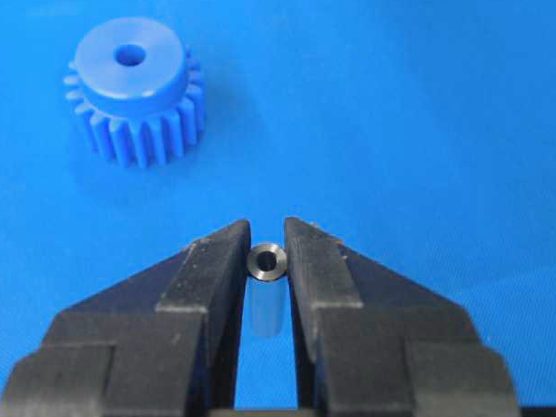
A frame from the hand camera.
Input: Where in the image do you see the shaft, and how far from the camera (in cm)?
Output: (268, 262), 16 cm
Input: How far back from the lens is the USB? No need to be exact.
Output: No USB in view
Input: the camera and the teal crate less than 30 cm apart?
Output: Not found
